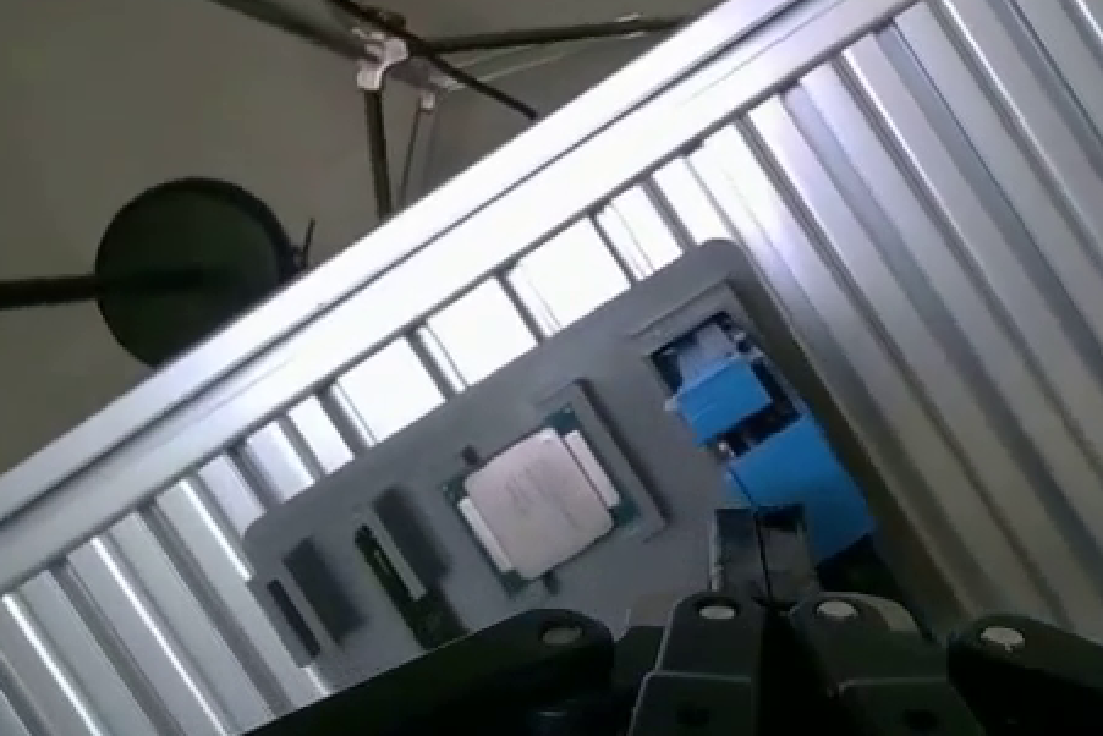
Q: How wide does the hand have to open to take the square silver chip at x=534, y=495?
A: roughly 4cm
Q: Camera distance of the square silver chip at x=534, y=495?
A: roughly 32cm
